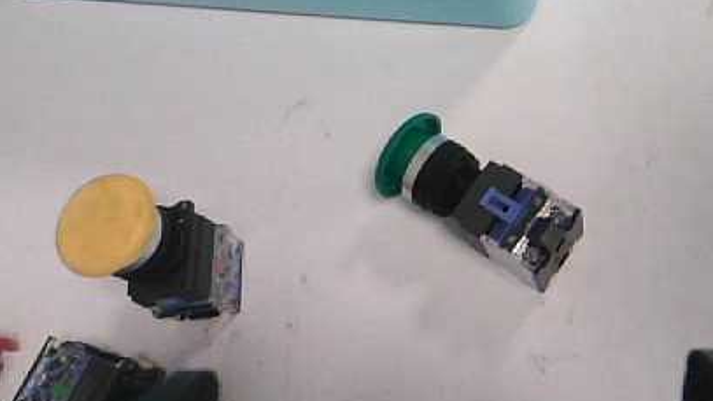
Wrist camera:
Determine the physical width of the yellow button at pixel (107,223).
about 36 mm
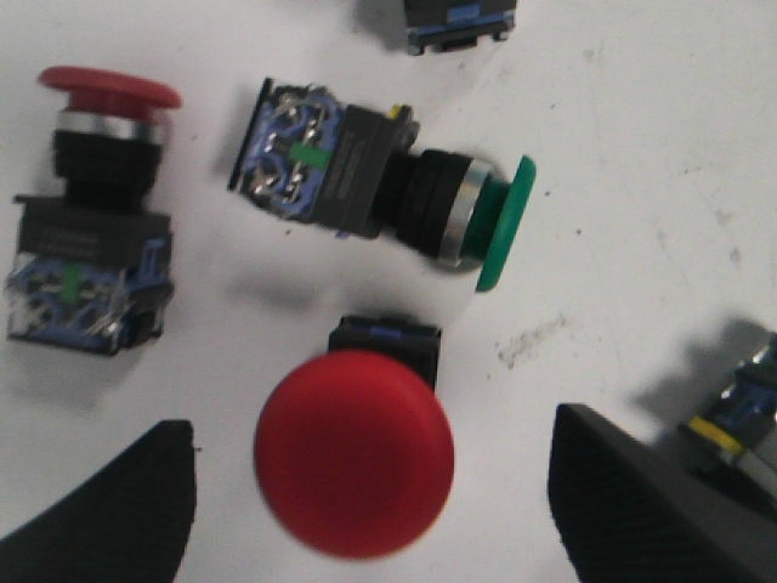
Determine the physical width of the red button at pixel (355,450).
about 37 mm
